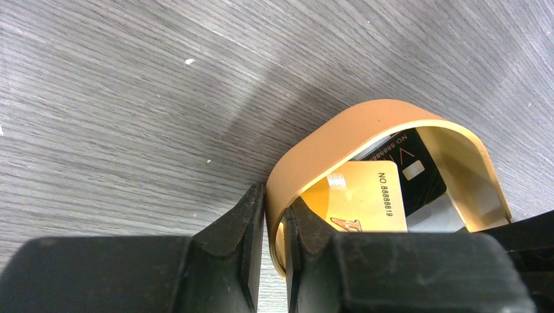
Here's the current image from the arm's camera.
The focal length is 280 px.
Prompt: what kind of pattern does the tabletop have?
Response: fine wood-grain streaks

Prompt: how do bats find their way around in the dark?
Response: Most bats use echolocation, making calls and listening for the echoes.

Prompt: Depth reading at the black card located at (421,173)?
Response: 15.2 centimeters

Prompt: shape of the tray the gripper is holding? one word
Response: oval

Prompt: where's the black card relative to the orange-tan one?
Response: next to it, partly behind

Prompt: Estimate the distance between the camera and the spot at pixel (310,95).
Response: 14.1 centimeters

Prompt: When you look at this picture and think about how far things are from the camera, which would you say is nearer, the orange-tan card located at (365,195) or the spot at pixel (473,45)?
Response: the orange-tan card located at (365,195)

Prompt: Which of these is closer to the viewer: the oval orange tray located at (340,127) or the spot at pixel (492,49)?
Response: the oval orange tray located at (340,127)

